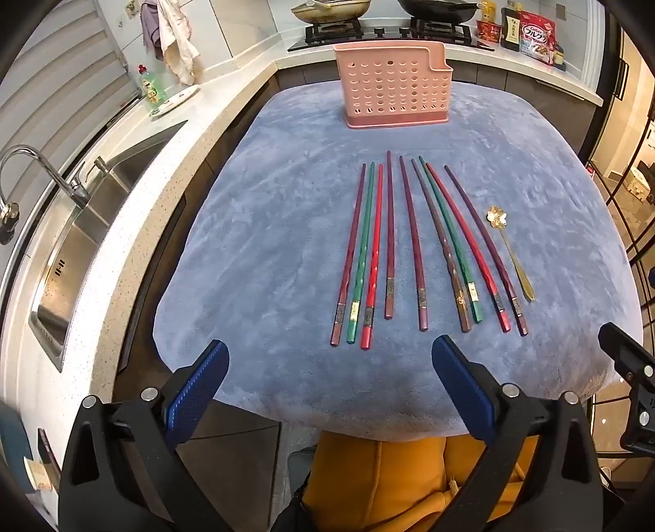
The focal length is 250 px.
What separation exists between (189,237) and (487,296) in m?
0.384

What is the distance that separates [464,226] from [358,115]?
0.253 meters

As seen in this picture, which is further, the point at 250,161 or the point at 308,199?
the point at 250,161

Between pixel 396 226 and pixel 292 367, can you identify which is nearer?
pixel 292 367

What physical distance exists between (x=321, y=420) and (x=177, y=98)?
3.356 feet

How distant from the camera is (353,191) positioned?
0.307 m

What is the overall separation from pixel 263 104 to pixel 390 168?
1.596 ft

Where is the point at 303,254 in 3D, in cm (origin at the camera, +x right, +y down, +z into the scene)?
(-2.7, -1.2, 27.3)

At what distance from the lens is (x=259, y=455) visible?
58.1cm

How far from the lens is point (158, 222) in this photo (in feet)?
1.004

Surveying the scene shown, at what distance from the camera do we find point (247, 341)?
236mm

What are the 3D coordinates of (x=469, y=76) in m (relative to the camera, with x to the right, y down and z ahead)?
(0.479, -0.641, 0.568)

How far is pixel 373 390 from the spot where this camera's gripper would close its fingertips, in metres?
0.105

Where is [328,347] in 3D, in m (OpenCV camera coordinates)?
(0.000, 0.075, 0.221)

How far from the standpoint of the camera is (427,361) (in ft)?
0.652

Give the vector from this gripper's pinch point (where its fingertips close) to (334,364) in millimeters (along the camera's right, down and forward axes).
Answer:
(6, 53, 82)

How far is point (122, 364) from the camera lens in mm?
226

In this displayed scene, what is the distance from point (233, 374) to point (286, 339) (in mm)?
66

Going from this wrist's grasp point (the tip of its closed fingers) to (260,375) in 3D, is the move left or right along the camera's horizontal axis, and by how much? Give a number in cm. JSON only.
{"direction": "left", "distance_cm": 6.4}

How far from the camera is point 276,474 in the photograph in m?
0.644

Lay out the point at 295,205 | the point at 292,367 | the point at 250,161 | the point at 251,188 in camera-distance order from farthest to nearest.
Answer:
the point at 250,161 > the point at 251,188 > the point at 295,205 > the point at 292,367

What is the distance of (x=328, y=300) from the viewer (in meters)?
0.243

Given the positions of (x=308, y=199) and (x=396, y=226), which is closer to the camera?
(x=396, y=226)

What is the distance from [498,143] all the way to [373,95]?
227 mm

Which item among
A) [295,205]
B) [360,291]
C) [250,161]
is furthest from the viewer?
[250,161]

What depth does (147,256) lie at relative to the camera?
0.945 feet

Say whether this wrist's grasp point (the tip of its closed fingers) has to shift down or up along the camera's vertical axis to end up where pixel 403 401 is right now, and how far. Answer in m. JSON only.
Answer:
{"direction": "down", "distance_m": 0.081}
